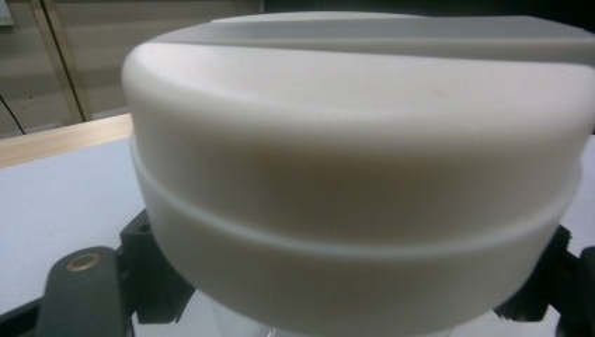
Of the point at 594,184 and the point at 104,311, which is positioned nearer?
the point at 104,311

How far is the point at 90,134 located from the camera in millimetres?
320

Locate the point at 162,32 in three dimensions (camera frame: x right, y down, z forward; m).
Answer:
(-0.581, -0.581, 1.295)

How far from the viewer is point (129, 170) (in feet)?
0.772

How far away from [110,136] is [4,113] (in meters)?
1.074

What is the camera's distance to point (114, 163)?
0.793 feet

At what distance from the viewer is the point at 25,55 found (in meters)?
1.014

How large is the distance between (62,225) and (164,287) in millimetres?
156

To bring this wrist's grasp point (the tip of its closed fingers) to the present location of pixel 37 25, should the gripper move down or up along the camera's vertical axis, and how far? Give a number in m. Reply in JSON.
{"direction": "up", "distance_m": 0.482}

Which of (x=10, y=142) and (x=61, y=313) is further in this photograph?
(x=10, y=142)

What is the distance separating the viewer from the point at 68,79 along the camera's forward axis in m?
1.126

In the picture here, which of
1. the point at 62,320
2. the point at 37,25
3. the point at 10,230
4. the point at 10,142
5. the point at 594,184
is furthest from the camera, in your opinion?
the point at 37,25

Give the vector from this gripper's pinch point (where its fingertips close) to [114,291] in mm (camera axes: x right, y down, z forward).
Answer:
(-44, 15, -57)

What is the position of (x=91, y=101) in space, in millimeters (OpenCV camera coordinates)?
(-831, -271, 1220)

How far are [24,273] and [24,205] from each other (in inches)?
2.41

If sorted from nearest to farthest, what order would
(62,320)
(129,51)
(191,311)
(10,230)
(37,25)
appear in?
1. (62,320)
2. (191,311)
3. (10,230)
4. (37,25)
5. (129,51)

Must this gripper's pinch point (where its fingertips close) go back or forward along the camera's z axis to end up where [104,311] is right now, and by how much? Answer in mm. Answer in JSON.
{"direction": "back", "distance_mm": 61}

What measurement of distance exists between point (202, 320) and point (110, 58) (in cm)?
137.2

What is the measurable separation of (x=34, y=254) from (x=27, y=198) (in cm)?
5.7

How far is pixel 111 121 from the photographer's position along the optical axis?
0.346 meters

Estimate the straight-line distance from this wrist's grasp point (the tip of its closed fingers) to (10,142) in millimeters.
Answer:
342

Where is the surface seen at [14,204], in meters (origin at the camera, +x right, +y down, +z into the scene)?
(-0.183, 0.023, 0.196)

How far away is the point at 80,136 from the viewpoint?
315 mm

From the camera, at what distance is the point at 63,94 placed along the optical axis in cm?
113.7

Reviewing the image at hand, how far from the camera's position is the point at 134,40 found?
4.040 feet

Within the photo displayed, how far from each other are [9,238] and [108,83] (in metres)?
1.284
